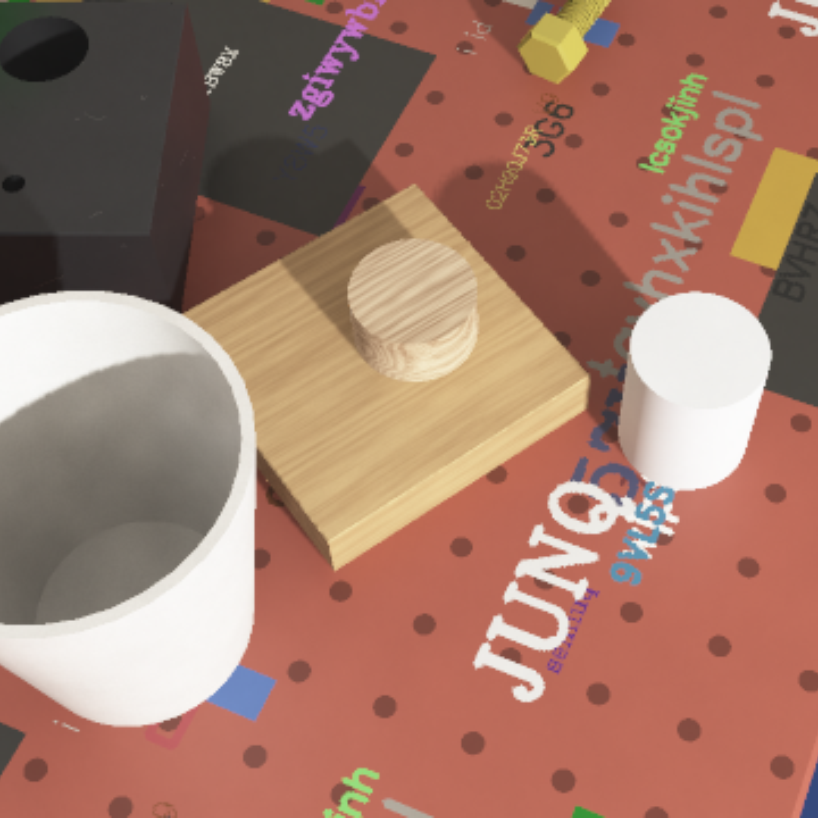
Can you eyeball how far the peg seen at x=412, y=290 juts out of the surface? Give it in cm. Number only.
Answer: 1.9
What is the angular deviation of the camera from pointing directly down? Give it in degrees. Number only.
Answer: 31
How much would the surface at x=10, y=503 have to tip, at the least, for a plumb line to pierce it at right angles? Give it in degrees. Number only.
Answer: 81
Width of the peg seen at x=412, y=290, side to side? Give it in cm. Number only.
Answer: 3.6
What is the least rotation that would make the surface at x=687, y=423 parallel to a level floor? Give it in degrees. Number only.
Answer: 90
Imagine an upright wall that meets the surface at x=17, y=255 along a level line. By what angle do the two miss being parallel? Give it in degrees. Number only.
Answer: 0
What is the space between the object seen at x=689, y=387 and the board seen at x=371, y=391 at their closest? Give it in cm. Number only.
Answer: 1.0
